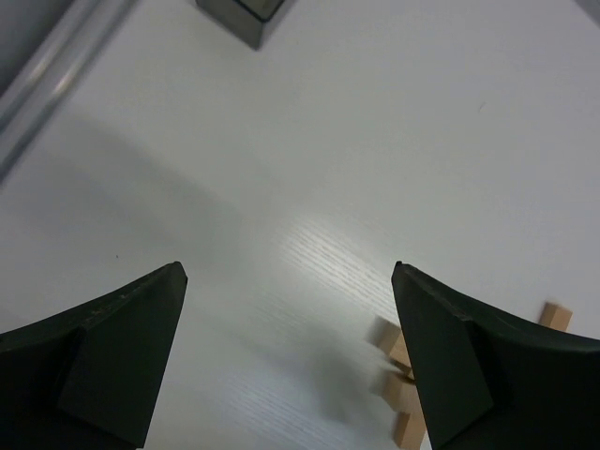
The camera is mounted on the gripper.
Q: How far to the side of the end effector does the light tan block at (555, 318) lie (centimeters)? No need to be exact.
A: That's 30 cm to the right.
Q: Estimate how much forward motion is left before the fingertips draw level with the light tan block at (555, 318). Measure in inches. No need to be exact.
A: It's 4 in.
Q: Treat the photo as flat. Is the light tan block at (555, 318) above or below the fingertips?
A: The light tan block at (555, 318) appears below the fingertips in the photo.
